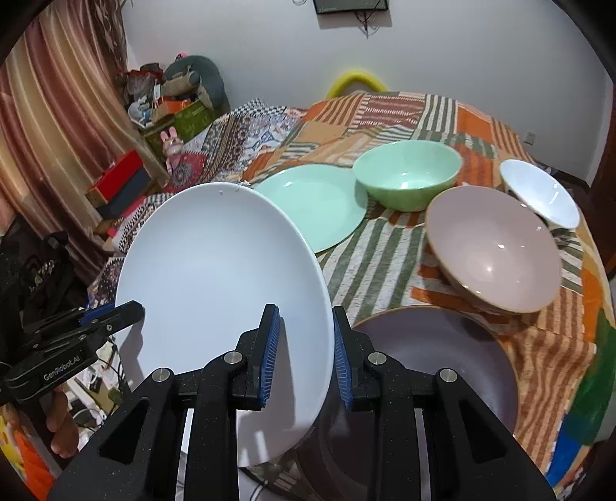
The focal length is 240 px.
> Find the mint green bowl. Give the pixel, then the depth in cm.
(408, 174), 30.1 centimeters
> Please tell me the depth of the wide dusty pink bowl as seen from the camera. [cm]
about 19.1 centimeters
> From this vantage point, how far off is point (181, 204) in cm?
about 15.4 centimeters
> Locate a mint green plate and estimate the distance from the camera (cm).
(320, 204), 32.8 centimeters
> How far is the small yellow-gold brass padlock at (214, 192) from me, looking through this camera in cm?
I can't see the small yellow-gold brass padlock here.
